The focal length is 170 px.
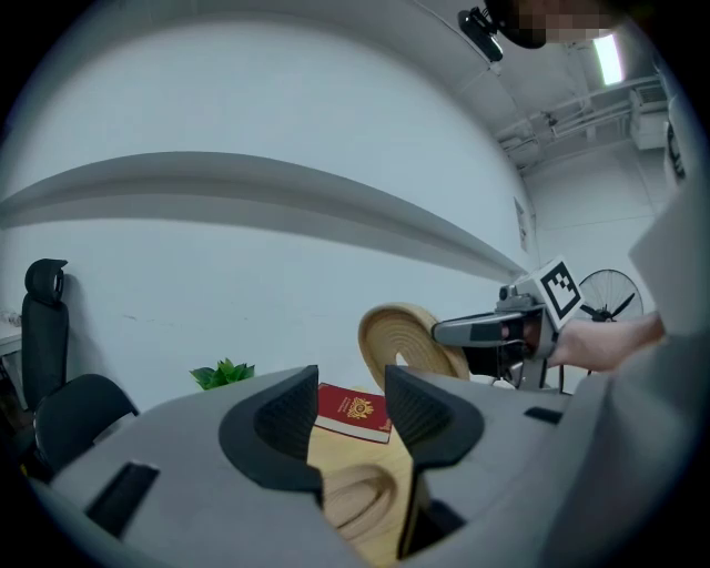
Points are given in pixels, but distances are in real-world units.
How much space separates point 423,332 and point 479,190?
1227mm

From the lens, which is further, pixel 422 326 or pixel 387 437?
pixel 387 437

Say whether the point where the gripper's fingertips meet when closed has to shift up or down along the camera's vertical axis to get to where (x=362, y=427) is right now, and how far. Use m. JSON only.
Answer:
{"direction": "down", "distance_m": 0.347}

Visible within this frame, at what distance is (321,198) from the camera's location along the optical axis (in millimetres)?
595

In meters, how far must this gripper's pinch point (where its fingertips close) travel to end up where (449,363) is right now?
0.13

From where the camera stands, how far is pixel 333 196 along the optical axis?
1.923 feet

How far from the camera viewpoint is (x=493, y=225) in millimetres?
933

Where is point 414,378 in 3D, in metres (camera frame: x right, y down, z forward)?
(0.031, 0.050, 0.078)

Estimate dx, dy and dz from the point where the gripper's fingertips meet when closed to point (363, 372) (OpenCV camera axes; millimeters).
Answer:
(28, 328, 556)

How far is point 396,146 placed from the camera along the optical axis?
575mm

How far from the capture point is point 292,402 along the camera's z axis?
0.07m

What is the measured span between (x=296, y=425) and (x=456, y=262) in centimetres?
113.5

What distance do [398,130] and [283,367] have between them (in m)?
1.10

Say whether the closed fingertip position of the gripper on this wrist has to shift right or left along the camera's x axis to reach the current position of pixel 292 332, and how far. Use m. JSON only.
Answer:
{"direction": "left", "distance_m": 0.227}

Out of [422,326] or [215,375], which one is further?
[215,375]

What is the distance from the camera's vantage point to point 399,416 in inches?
3.05

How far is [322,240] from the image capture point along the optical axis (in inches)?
23.84

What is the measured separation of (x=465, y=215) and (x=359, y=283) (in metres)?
0.68

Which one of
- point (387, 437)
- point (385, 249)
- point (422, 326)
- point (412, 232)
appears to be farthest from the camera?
point (412, 232)

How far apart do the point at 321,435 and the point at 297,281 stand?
493 mm

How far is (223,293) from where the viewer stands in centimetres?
46.4

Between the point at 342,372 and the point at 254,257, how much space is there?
541 millimetres

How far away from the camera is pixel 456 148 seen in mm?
804

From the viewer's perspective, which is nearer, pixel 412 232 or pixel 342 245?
pixel 342 245

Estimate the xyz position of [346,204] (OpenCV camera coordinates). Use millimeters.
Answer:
(-33, -318, 640)

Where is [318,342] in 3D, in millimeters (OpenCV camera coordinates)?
(-133, 219, 593)

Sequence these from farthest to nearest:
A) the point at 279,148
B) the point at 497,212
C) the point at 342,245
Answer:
the point at 497,212 → the point at 342,245 → the point at 279,148
